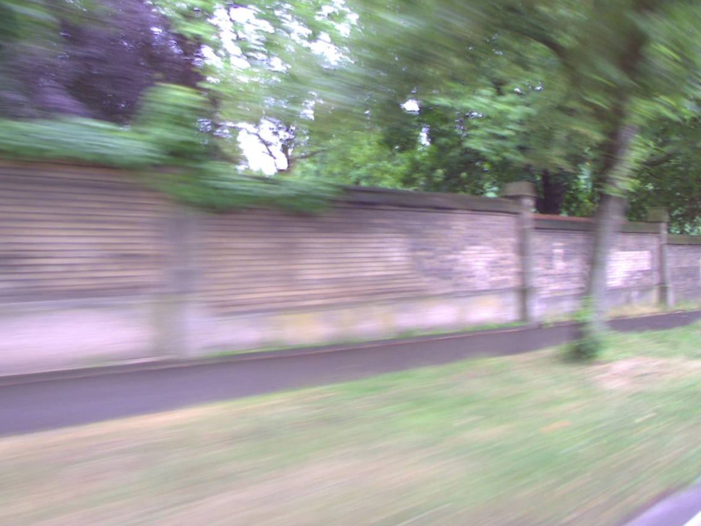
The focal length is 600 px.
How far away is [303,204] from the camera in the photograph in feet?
29.3

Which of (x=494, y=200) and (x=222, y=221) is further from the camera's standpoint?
(x=494, y=200)

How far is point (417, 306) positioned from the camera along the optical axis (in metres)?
11.2

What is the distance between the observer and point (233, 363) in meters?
7.52

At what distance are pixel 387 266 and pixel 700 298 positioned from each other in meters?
16.8

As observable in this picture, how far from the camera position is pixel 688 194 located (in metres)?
31.8

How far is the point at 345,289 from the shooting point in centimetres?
990

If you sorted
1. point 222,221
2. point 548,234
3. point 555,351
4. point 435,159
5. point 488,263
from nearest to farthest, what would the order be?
point 222,221 → point 555,351 → point 488,263 → point 548,234 → point 435,159

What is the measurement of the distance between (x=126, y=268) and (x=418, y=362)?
3.78 m

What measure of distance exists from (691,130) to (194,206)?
10.2 meters

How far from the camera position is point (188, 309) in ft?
24.2

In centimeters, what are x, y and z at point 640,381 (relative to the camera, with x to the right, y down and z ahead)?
(342, 136, 753)

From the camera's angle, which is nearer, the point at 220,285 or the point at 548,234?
the point at 220,285

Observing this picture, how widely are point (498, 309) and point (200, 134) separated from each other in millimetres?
8051

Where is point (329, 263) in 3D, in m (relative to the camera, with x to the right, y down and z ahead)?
(-0.35, 0.02, 9.64)

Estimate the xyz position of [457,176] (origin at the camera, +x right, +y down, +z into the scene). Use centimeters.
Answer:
(582, -457, 3400)

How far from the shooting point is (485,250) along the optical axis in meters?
12.9

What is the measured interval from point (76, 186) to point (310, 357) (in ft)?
12.1

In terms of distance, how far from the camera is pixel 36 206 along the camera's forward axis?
6316mm

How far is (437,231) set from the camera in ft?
38.2

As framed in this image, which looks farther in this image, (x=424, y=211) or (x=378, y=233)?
(x=424, y=211)

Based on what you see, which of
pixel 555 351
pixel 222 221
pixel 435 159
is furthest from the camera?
pixel 435 159

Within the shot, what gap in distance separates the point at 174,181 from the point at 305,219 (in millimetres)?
2372
